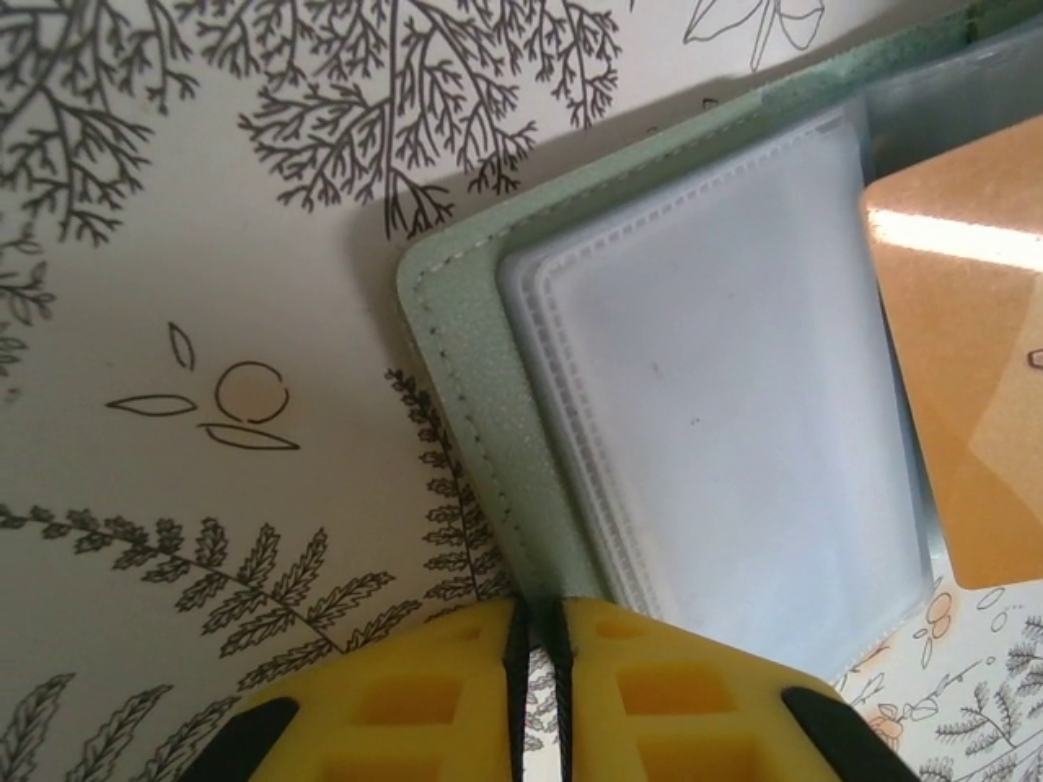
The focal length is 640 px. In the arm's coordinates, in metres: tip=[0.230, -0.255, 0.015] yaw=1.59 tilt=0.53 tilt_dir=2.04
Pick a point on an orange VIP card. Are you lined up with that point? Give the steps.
Orange VIP card: at (954, 220)
Spot straight below the gripper: (539, 624)
Offset right in the image: about 0.057 m
Offset up in the image: about 0.057 m
Image right, in the arm's axes = (cos(yaw), sin(yaw)) = (cos(1.59), sin(1.59)) = (-0.019, 1.000)
Image up, in the arm's axes = (-sin(yaw), cos(yaw)) = (-1.000, -0.019)
Move = offset right * image right + offset up * image up = 0.057 * (-0.019, 1.000) + 0.057 * (-1.000, -0.019) = (-0.058, 0.056) m
Goal = tip + move = (0.230, -0.255) + (-0.058, 0.056) = (0.172, -0.199) m
Length of the move = sqrt((-0.058)^2 + 0.056^2) = 0.081 m
Lined up (within 0.02 m)? 0.081 >= 0.02, so no
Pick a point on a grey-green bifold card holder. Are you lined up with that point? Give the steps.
Grey-green bifold card holder: at (649, 334)
Spot straight below the gripper: (539, 624)
Offset right in the image: about 0.012 m
Offset up in the image: about 0.043 m
Image right, in the arm's axes = (cos(yaw), sin(yaw)) = (cos(1.59), sin(1.59)) = (-0.019, 1.000)
Image up, in the arm's axes = (-sin(yaw), cos(yaw)) = (-1.000, -0.019)
Move = offset right * image right + offset up * image up = 0.012 * (-0.019, 1.000) + 0.043 * (-1.000, -0.019) = (-0.043, 0.011) m
Goal = tip + move = (0.230, -0.255) + (-0.043, 0.011) = (0.187, -0.244) m
Length of the move = sqrt((-0.043)^2 + 0.011^2) = 0.044 m
Lined up (within 0.02 m)? 0.044 >= 0.02, so no
